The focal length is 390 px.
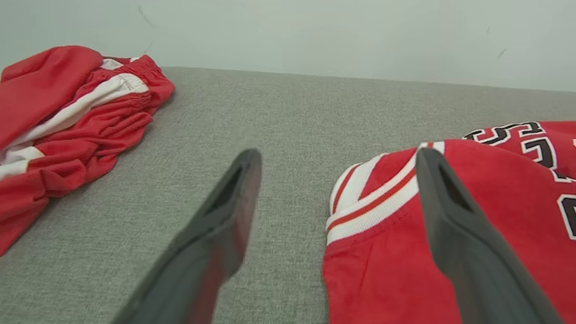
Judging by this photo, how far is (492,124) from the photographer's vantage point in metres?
0.330

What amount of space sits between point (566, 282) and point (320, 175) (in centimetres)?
15.1

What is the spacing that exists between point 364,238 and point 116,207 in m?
0.151

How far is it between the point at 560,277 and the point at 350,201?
0.110m

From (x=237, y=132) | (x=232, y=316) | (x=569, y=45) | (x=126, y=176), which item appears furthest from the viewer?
(x=569, y=45)

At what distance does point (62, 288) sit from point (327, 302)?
13.1 cm

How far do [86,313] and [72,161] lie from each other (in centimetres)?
10.0

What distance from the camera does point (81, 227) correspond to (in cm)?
24.1

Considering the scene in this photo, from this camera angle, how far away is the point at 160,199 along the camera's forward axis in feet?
0.839

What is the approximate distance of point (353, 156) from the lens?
0.287m

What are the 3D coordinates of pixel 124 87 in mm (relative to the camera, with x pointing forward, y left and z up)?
(313, 127, 58)

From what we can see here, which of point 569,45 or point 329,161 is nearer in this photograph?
point 329,161

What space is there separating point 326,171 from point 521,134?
13.4cm

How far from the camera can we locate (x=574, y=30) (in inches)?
20.62

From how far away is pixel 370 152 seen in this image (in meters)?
0.292

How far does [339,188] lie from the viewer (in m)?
0.225

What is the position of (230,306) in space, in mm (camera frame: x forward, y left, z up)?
(199, 27, -69)

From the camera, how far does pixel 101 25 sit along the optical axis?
589mm

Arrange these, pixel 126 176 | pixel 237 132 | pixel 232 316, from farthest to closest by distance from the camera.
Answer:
pixel 237 132 → pixel 126 176 → pixel 232 316

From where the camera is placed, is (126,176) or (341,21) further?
(341,21)

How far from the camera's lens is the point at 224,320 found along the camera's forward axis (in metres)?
0.194

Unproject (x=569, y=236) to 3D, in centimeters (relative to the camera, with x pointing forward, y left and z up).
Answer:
(19.5, -14.8, -4.0)

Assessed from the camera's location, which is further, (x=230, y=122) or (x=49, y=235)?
(x=230, y=122)
